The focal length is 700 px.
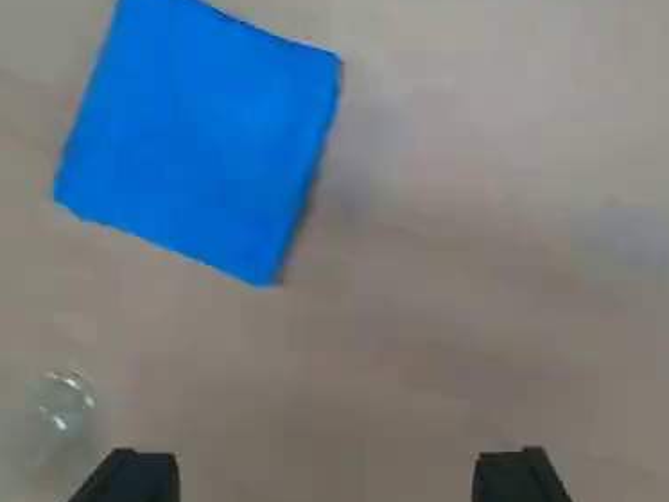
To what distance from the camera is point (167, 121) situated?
525 millimetres

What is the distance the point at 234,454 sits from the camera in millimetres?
599

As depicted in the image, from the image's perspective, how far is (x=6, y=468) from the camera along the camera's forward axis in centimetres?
53.9

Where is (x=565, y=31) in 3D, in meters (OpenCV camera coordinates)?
(0.170, -0.161, 0.497)

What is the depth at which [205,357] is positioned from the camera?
1.921ft

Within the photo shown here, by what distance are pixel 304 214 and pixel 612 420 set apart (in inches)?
11.71

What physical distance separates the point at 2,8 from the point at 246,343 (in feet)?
1.073

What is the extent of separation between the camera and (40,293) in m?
0.596

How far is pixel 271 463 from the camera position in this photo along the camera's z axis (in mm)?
595

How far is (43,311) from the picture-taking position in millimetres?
599

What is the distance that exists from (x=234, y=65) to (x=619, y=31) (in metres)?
0.284

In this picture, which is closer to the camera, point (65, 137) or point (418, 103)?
point (418, 103)

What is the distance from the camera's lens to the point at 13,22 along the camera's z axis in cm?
55.5

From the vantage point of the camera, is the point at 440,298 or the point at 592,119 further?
the point at 440,298

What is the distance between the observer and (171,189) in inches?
21.08

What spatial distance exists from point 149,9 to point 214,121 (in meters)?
0.092

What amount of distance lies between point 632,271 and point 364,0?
289mm

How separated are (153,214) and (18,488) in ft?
0.967

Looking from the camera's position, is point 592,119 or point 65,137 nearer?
point 592,119

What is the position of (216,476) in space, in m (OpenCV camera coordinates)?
(-0.101, 0.194, 0.605)

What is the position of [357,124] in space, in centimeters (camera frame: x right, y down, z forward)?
(1.8, -9.7, 53.2)
